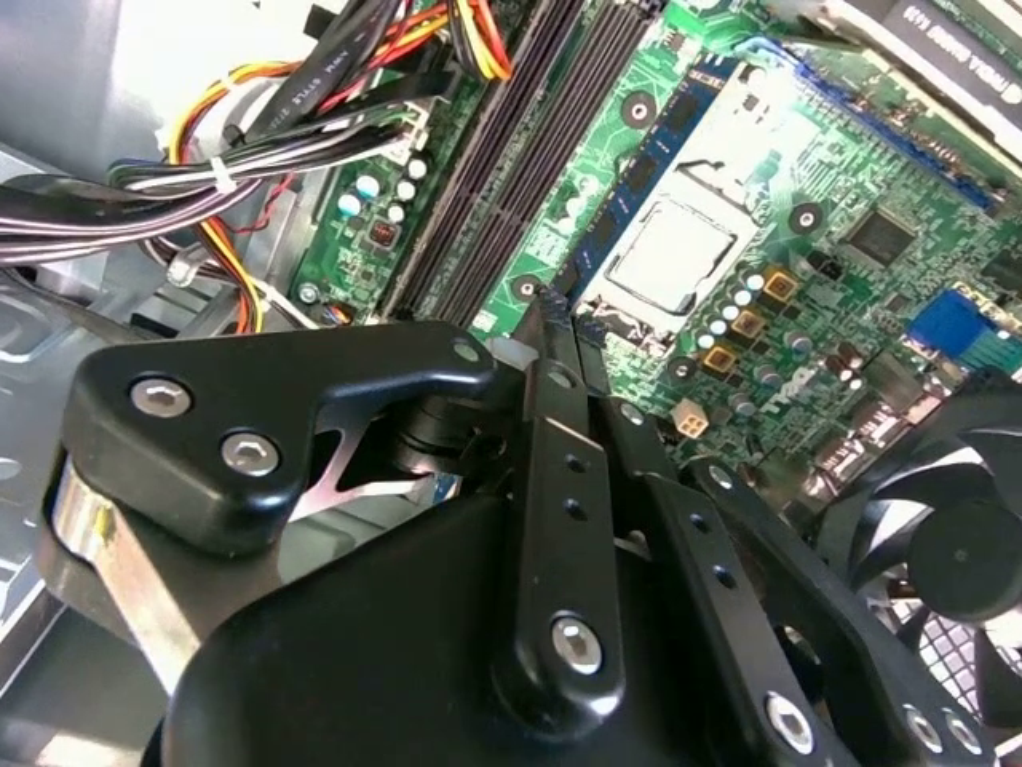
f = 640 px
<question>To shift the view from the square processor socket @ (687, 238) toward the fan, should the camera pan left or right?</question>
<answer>right</answer>
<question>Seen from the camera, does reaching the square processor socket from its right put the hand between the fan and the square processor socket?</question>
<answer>yes</answer>
